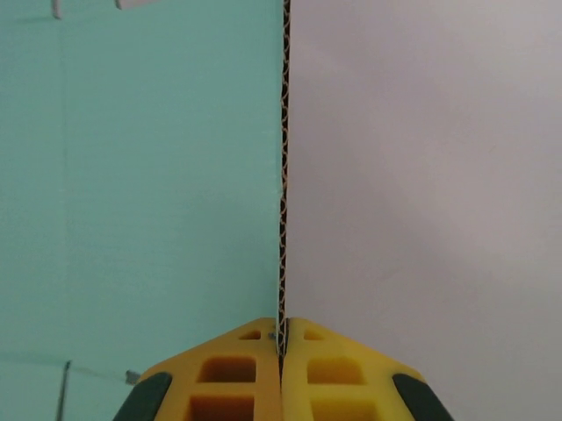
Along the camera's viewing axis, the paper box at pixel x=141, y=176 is 167 mm out.
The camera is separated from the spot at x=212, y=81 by 170 mm.
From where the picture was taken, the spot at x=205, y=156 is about 164 mm away.
